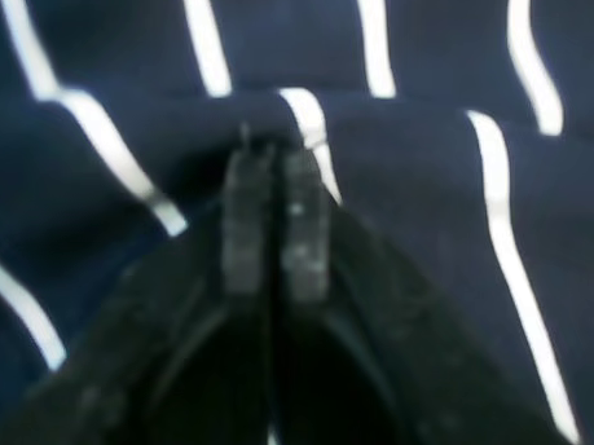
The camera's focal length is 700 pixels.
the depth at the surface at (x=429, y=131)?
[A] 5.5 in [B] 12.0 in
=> A
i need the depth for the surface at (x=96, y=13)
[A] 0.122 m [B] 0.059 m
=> A
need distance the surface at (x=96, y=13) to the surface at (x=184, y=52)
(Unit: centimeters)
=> 1.6 cm
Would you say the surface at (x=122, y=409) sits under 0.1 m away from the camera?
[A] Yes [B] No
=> A
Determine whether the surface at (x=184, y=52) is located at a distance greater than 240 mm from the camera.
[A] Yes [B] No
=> B
